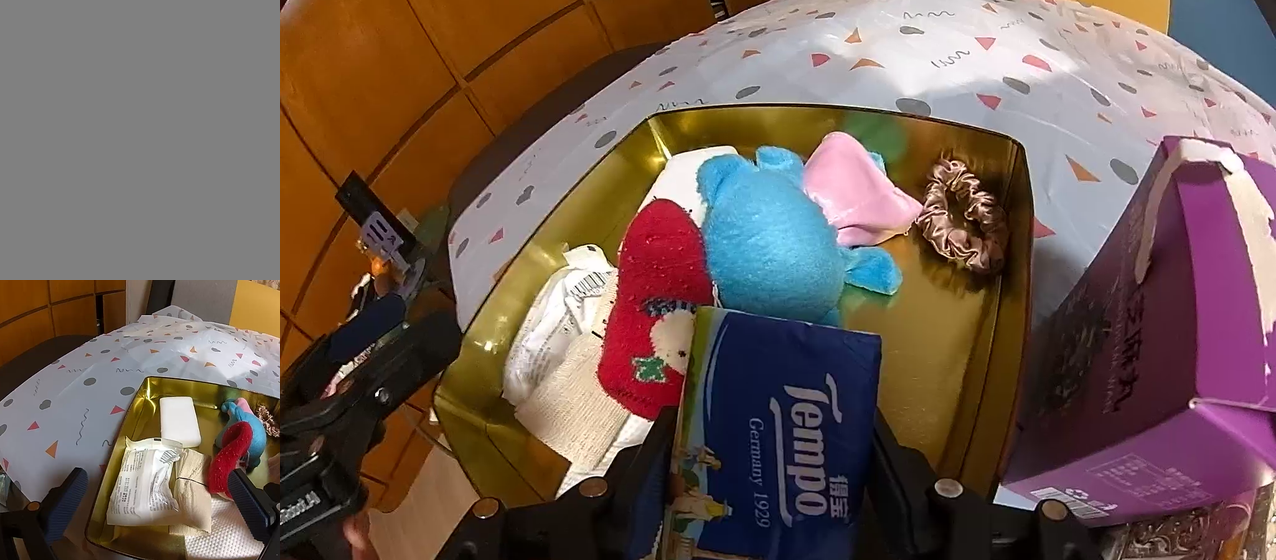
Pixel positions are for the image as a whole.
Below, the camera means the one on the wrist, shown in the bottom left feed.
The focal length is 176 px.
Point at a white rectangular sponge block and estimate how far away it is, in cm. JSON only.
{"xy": [179, 420], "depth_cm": 26.7}
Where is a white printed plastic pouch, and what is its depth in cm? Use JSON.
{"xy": [144, 484], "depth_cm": 18.0}
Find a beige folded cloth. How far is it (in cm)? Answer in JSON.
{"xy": [193, 490], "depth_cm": 17.6}
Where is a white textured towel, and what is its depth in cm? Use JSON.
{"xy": [224, 533], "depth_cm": 15.0}
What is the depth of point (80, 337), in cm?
65.6
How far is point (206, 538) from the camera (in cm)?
15.2
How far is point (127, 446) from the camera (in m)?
0.229
